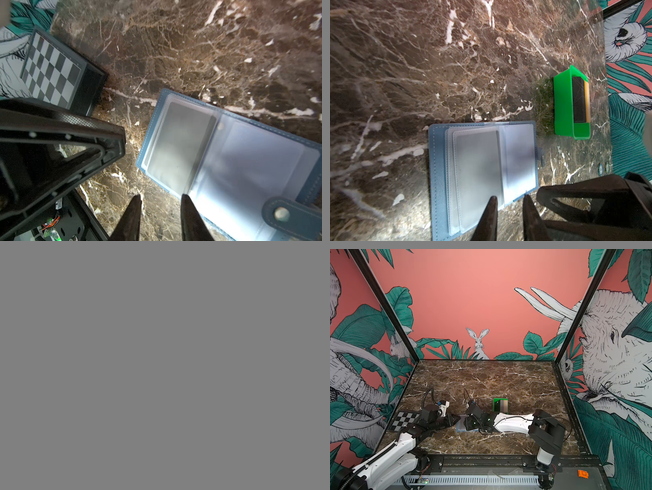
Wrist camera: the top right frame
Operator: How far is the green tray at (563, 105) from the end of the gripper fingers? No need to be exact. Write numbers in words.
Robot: Twenty-two centimetres.
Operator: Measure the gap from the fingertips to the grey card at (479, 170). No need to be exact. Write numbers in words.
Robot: Seven centimetres.
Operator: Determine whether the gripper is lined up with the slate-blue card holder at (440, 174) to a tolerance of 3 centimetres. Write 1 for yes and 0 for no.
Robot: 0
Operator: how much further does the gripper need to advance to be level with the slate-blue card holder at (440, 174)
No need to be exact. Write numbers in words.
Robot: Four centimetres.
